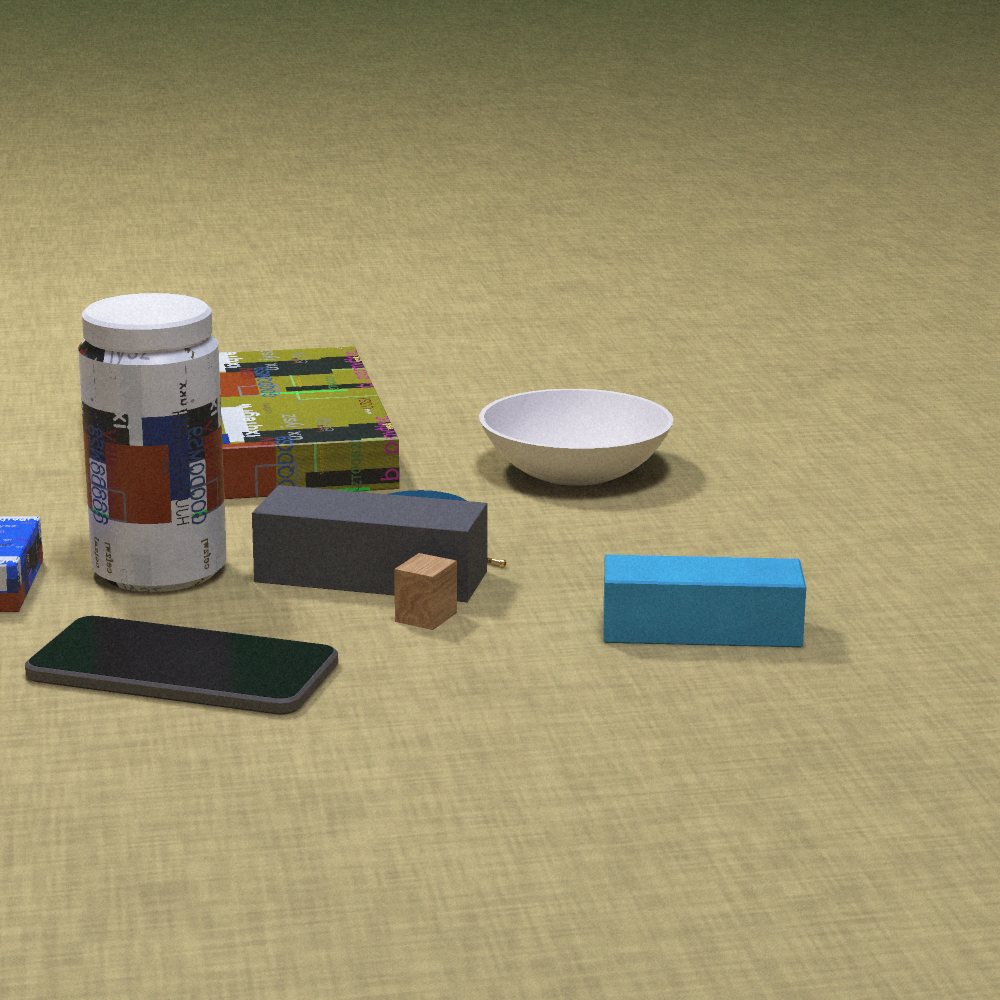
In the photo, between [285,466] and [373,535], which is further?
[285,466]

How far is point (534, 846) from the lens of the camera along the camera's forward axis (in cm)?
91.4

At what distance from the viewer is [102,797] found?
952 mm

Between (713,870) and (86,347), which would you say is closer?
(713,870)

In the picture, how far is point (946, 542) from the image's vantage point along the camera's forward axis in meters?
1.247

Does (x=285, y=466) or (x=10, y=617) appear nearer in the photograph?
(x=10, y=617)

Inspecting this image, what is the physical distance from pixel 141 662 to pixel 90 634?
4.5 centimetres

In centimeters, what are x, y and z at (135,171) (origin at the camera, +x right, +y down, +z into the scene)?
(-36.6, -32.9, 220.2)

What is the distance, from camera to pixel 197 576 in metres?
1.170

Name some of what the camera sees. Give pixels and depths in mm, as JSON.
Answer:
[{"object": "jar", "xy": [152, 441], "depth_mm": 1135}, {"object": "phone", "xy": [184, 664], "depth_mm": 1063}]

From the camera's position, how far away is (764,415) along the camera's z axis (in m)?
1.466

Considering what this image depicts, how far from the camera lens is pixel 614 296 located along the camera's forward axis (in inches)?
69.07

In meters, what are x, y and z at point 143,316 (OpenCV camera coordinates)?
(-0.184, -0.095, 1.133)

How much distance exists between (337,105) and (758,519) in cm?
141.1

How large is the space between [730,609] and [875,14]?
7.933ft

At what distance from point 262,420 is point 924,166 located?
3.668 feet

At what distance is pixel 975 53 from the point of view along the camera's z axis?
2.976 metres

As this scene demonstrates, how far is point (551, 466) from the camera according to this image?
130.5 cm
